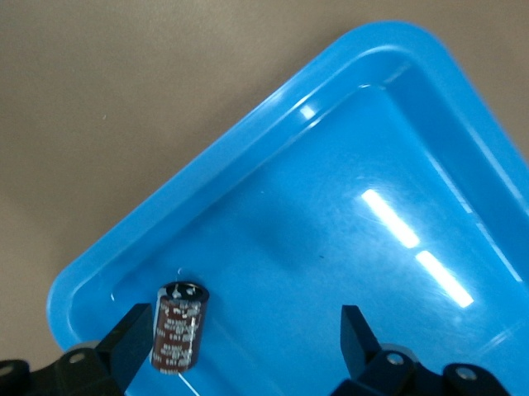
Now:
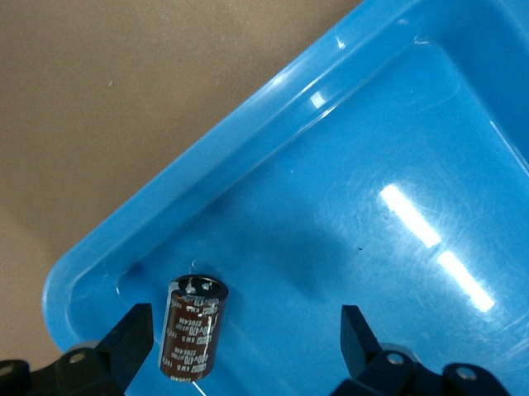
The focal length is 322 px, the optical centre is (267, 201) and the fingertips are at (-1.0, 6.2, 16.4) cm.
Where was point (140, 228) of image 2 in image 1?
[133, 243]
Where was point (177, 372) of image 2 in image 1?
[165, 366]
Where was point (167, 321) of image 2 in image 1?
[157, 322]
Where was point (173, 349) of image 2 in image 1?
[162, 346]
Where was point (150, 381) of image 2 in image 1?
[144, 377]
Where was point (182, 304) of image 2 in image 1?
[169, 307]
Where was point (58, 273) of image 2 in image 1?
[61, 283]
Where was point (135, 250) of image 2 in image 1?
[129, 261]
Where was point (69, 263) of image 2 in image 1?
[71, 274]
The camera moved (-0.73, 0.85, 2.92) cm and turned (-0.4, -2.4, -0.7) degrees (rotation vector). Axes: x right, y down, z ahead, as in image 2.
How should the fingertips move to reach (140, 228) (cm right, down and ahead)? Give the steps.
In image 1: (133, 243)
Lens distortion: small
With the camera's turn undone = (133, 243) rotated by (0.4, 2.4, 0.7) degrees = (148, 239)
Shift in y = 239 − 228 = 11 px
Pixels from centre = 239 − 201 = 38 px
Depth = (focal length × move down − pixels from centre × move ahead) ÷ shift = (322 × 0.85 − 38 × 2.92) ÷ 11 = (273.7 − 110.96) ÷ 11 = 162.74 ÷ 11 = 14.8 cm
Right of the camera = (x − centre x) × depth ÷ focal length = (140 − 267) × 14.8 ÷ 322 = -5.8 cm
Down from the camera = (y − centre y) × depth ÷ focal length = (228 − 201) × 14.8 ÷ 322 = 1.2 cm
From the fingertips = (right, down, depth) − fingertips = (-5.8, 1.2, 14.8) − (-1.0, 6.2, 16.4) = (-4.8, -5.0, -1.6) cm
Between the fingers? no
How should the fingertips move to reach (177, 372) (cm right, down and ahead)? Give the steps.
In image 1: (165, 366)
Lens distortion: small, but there's too little parallax to triangulate reliably
Depth by eye ≈ 15.7 cm
Right of the camera ≈ -4.4 cm
Down from the camera ≈ 8.5 cm
From the fingertips = (right, down, depth) − fingertips = (-4.4, 8.5, 15.7) − (-1.0, 6.2, 16.4) = (-3.4, 2.3, -0.7) cm
Between the fingers? no
